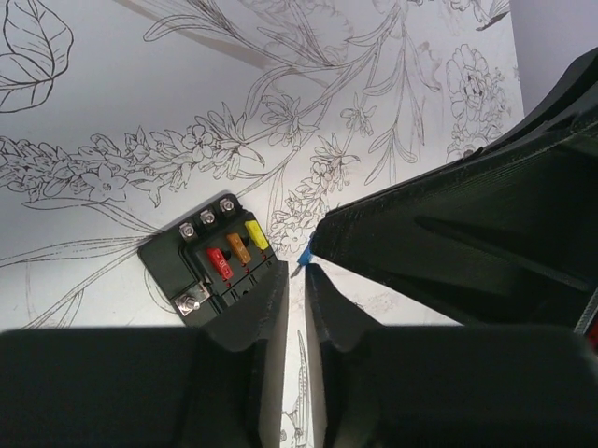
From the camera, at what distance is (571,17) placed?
0.461m

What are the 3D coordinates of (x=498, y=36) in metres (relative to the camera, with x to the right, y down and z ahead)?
(0.262, -0.248, 0.475)

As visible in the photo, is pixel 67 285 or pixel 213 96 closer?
pixel 67 285

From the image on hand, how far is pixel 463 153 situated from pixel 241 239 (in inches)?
12.31

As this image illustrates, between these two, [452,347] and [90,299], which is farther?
[90,299]

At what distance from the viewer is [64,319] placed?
189 millimetres

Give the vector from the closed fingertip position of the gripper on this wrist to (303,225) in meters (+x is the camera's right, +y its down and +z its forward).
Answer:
(0.009, -0.018, 0.132)

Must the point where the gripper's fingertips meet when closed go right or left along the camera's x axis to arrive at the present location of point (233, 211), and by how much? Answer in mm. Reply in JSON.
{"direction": "left", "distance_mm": 37}

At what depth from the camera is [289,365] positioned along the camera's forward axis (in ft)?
0.894

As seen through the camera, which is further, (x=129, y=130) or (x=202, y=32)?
(x=202, y=32)

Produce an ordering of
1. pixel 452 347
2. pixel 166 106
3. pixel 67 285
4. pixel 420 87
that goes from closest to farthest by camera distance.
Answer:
1. pixel 452 347
2. pixel 67 285
3. pixel 166 106
4. pixel 420 87

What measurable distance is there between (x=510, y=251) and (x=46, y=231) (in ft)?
0.677

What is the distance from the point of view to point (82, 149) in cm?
19.4

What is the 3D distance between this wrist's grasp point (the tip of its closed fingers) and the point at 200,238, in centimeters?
8.9

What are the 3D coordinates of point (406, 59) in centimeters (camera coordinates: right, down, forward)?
(10.6, -16.5, 36.0)

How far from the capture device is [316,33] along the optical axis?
0.291m

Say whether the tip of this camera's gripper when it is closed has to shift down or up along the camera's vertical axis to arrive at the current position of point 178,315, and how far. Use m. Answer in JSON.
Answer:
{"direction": "down", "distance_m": 0.038}

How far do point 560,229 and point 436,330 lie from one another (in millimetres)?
97

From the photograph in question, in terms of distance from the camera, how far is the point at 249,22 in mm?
255

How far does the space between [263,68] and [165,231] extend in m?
0.135

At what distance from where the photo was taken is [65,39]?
19.0 cm

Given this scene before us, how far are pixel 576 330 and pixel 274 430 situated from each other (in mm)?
86

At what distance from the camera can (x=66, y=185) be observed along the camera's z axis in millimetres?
190

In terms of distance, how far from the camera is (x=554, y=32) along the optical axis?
1.569 feet

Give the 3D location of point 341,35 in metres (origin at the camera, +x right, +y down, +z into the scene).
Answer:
(0.036, -0.161, 0.308)

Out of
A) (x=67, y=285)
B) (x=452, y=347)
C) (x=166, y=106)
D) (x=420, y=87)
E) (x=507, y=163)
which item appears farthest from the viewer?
(x=420, y=87)

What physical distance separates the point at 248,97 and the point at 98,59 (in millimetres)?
93
